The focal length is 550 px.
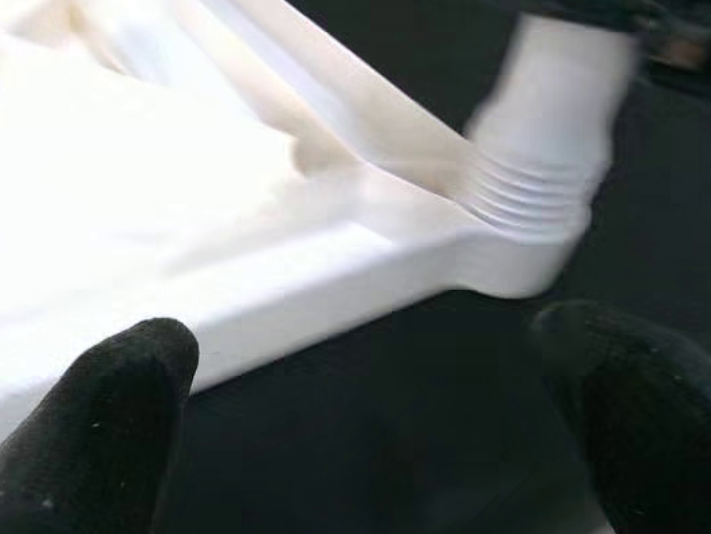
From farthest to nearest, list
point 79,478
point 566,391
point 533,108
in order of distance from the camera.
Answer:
point 533,108 > point 566,391 > point 79,478

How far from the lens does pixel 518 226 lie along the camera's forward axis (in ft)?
0.704

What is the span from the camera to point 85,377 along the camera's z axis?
0.072m

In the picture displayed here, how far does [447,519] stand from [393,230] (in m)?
0.106

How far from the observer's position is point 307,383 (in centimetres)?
20.9

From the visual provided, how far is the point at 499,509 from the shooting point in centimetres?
19.1

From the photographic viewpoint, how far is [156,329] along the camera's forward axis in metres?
0.090

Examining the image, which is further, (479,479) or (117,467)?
(479,479)

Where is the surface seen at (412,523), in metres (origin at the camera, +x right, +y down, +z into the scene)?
(0.019, 0.087, 0.186)

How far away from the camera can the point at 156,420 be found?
8.0 cm

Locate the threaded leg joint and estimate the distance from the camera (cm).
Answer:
(530, 203), 20.8 cm

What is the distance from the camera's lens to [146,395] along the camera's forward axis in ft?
0.255

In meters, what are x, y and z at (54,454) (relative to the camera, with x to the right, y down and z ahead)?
(-0.034, 0.021, 0.061)

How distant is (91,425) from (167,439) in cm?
1.9

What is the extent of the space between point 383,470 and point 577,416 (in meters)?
0.120

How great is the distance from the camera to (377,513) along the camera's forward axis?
186 millimetres

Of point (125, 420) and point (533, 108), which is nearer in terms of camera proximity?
point (125, 420)
